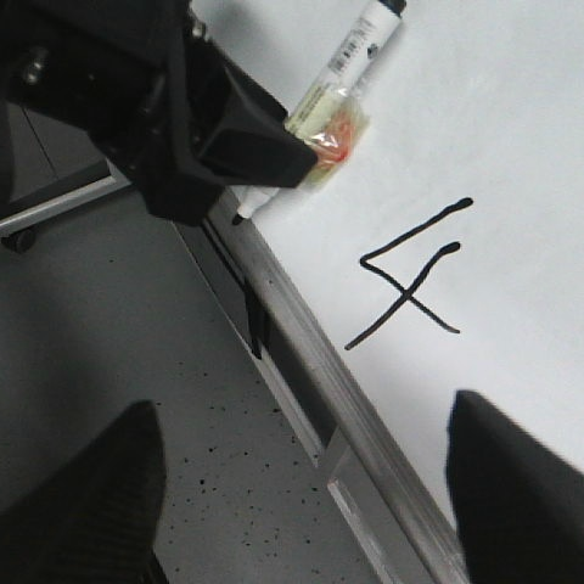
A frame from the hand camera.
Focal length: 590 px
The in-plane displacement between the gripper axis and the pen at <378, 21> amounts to 3.3 centimeters to the right and 8.4 centimeters up.
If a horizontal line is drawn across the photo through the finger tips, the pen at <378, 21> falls above it.
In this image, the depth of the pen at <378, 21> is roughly 25.3 centimeters.
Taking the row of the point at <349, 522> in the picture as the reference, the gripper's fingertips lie above it.
